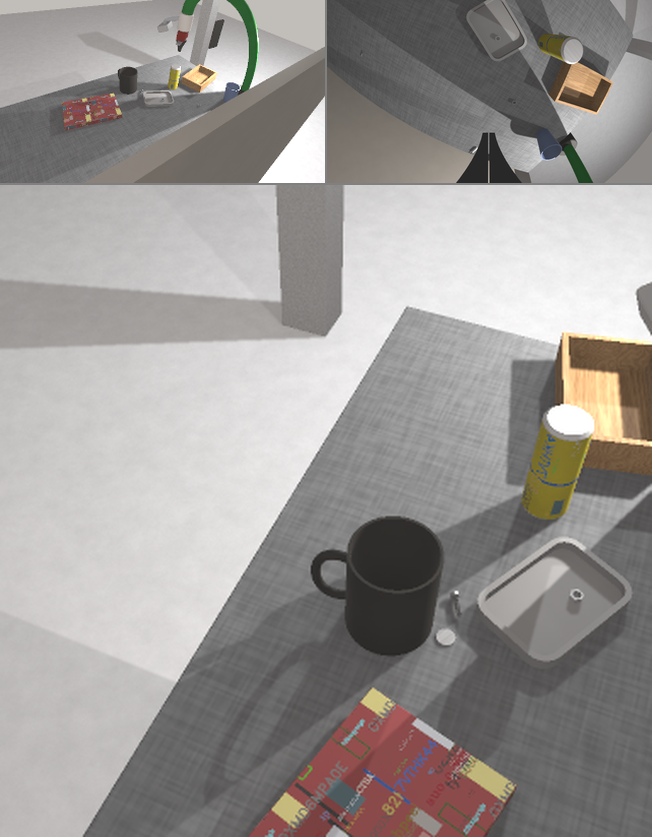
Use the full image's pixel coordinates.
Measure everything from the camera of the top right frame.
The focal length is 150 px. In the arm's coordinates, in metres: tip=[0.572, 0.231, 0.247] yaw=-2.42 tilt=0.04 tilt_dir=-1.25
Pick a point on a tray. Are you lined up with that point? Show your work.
Tray: pixel (495, 25)
Going straight down, the gripper lands at: (486, 56)
Offset right in the picture ~ 0.021 m
Offset up in the picture ~ 0.081 m
Picture right, in the arm's axes = (cos(yaw), sin(yaw)) = (cos(-2.42), sin(-2.42)) = (-0.751, -0.661)
Picture up, in the arm's axes = (-sin(yaw), cos(yaw)) = (0.661, -0.751)
Move = offset right * picture right + offset up * picture up = 0.021 * (-0.751, -0.661) + 0.081 * (0.661, -0.751) = (0.038, -0.075) m
Goal = tip + move = (0.572, 0.231) + (0.038, -0.075) = (0.610, 0.156) m
Distance to move = sqrt(0.038**2 + (-0.075)**2) = 0.084 m
Lined up (within 0.02 m)? 0.084 >= 0.02, so no
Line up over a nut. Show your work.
Nut: pixel (514, 103)
Going straight down, the gripper lands at: (486, 56)
Offset right in the picture ~ 0.079 m
Offset up in the picture ~ -0.135 m
Picture right, in the arm's axes = (cos(yaw), sin(yaw)) = (cos(-2.42), sin(-2.42)) = (-0.751, -0.661)
Picture up, in the arm's axes = (-sin(yaw), cos(yaw)) = (0.661, -0.751)
Move = offset right * picture right + offset up * picture up = 0.079 * (-0.751, -0.661) + (-0.135) * (0.661, -0.751) = (-0.149, 0.049) m
Goal = tip + move = (0.572, 0.231) + (-0.149, 0.049) = (0.423, 0.280) m
Distance to move = sqrt((-0.149)**2 + 0.049**2) = 0.157 m
Lined up to begin with (within 0.02 m)? 0.157 >= 0.02, so no
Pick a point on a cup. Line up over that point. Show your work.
Cup: pixel (546, 142)
Going straight down, the gripper lands at: (486, 56)
Offset right in the picture ~ 0.179 m
Offset up in the picture ~ -0.234 m
Picture right, in the arm's axes = (cos(yaw), sin(yaw)) = (cos(-2.42), sin(-2.42)) = (-0.751, -0.661)
Picture up, in the arm's axes = (-sin(yaw), cos(yaw)) = (0.661, -0.751)
Move = offset right * picture right + offset up * picture up = 0.179 * (-0.751, -0.661) + (-0.234) * (0.661, -0.751) = (-0.289, 0.057) m
Goal = tip + move = (0.572, 0.231) + (-0.289, 0.057) = (0.283, 0.288) m
Distance to move = sqrt((-0.289)**2 + 0.057**2) = 0.295 m
Lined up to begin with (within 0.02 m)? 0.295 >= 0.02, so no
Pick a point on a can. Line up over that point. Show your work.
Can: pixel (561, 47)
Going straight down, the gripper lands at: (486, 56)
Offset right in the picture ~ 0.135 m
Offset up in the picture ~ 0.045 m
Picture right, in the arm's axes = (cos(yaw), sin(yaw)) = (cos(-2.42), sin(-2.42)) = (-0.751, -0.661)
Picture up, in the arm's axes = (-sin(yaw), cos(yaw)) = (0.661, -0.751)
Move = offset right * picture right + offset up * picture up = 0.135 * (-0.751, -0.661) + 0.045 * (0.661, -0.751) = (-0.072, -0.123) m
Goal = tip + move = (0.572, 0.231) + (-0.072, -0.123) = (0.500, 0.108) m
Distance to move = sqrt((-0.072)**2 + (-0.123)**2) = 0.143 m
Lined up to begin with (within 0.02 m)? 0.143 >= 0.02, so no
